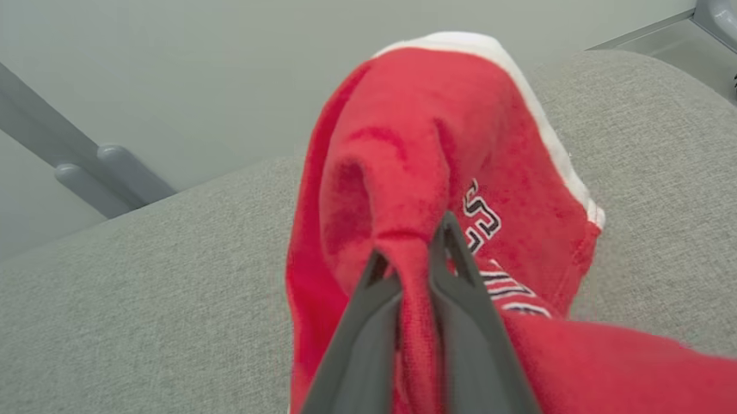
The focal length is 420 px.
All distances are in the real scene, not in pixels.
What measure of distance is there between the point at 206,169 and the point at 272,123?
13.5cm

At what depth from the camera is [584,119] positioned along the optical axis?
0.261 metres

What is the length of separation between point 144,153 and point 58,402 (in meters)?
0.473

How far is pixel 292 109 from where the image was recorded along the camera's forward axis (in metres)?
0.631

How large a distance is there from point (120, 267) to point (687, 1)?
858 millimetres

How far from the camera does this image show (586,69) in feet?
0.965

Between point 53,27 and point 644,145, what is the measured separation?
592 mm

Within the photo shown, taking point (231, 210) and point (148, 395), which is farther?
point (231, 210)

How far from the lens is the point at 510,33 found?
0.611m

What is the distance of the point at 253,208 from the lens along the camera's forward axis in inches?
11.41

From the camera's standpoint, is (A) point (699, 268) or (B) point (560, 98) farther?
(B) point (560, 98)

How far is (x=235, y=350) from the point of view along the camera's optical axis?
22.4 centimetres

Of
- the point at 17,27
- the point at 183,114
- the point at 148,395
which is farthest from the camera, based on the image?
the point at 183,114

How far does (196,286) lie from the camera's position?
25.8cm

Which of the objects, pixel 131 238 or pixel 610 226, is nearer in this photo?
pixel 610 226

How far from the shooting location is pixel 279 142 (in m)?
0.672

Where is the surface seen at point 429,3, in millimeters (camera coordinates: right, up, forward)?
(81, 272, 548)

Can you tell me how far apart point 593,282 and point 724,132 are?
0.449ft

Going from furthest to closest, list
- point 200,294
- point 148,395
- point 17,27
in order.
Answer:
point 17,27 > point 200,294 > point 148,395

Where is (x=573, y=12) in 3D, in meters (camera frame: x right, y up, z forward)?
(0.309, 0.295, 0.605)

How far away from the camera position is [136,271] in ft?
0.927

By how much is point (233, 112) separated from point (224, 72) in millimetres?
65

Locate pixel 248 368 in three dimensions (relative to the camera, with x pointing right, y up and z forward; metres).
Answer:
(-0.058, -0.079, 0.215)
